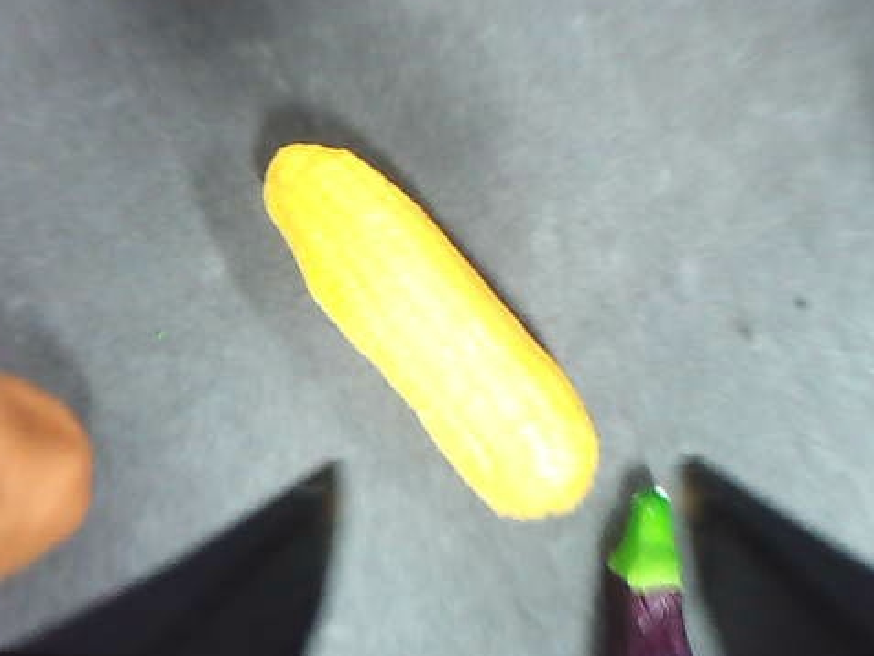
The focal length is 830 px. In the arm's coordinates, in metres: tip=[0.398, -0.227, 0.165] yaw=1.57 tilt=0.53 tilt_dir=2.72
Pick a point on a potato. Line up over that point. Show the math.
Potato: at (4, 453)
Where the gripper would land: (410, 455)
Gap right in the image ≈ -0.103 m
Gap up in the image ≈ 0.003 m
Image right, in the arm's axes = (cos(yaw), sin(yaw)) = (cos(1.57), sin(1.57)) = (0.001, 1.000)
Image up, in the arm's axes = (-sin(yaw), cos(yaw)) = (-1.000, 0.001)
Move = gap right · image right + gap up · image up = -0.103 · (0.001, 1.000) + 0.003 · (-1.000, 0.001) = (-0.003, -0.103) m
Goal = tip + move = (0.398, -0.227) + (-0.003, -0.103) = (0.395, -0.330) m
Distance to move = √((-0.003)² + (-0.103)²) = 0.103 m
Lined up before the move (within 0.02 m)? 0.103 ≥ 0.02, so no
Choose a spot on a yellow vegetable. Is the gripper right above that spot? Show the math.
Yellow vegetable: at (495, 404)
Where the gripper would land: (410, 455)
Gap right in the image ≈ 0.020 m
Gap up in the image ≈ 0.015 m
Image right, in the arm's axes = (cos(yaw), sin(yaw)) = (cos(1.57), sin(1.57)) = (0.001, 1.000)
Image up, in the arm's axes = (-sin(yaw), cos(yaw)) = (-1.000, 0.001)
Move = gap right · image right + gap up · image up = 0.020 · (0.001, 1.000) + 0.015 · (-1.000, 0.001) = (-0.015, 0.020) m
Goal = tip + move = (0.398, -0.227) + (-0.015, 0.020) = (0.383, -0.207) m
Distance to move = √((-0.015)² + 0.020²) = 0.025 m
Lined up (within 0.02 m)? 0.025 ≥ 0.02, so no
